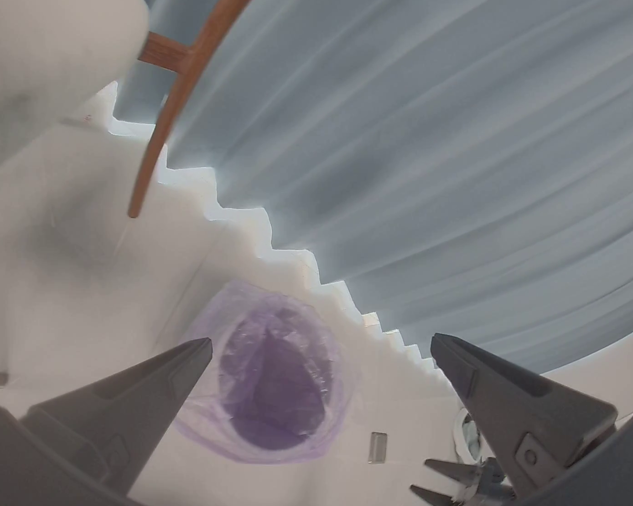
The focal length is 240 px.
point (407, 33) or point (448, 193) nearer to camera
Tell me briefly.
Point (407, 33), by the look of it.

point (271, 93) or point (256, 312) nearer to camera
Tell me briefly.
Point (256, 312), by the look of it.

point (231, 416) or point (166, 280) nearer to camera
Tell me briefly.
Point (231, 416), by the look of it.

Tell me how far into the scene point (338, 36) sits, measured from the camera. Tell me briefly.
0.331 meters from the camera.

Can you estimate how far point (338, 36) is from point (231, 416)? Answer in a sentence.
It comes to 0.624 meters.

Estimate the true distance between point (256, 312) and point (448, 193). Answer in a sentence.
I'd say 0.510 meters.

